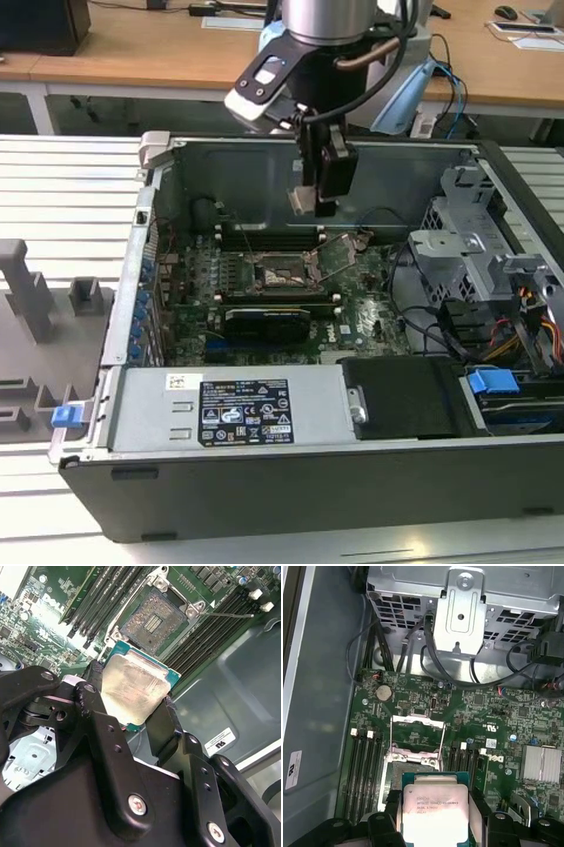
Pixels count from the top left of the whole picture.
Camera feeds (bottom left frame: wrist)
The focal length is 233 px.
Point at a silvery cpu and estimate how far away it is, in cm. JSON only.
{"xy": [136, 692], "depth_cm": 14.5}
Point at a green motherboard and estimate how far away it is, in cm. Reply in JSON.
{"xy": [44, 624], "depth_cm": 26.6}
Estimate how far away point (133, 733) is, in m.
0.36
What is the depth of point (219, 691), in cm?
25.4
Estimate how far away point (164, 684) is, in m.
0.14
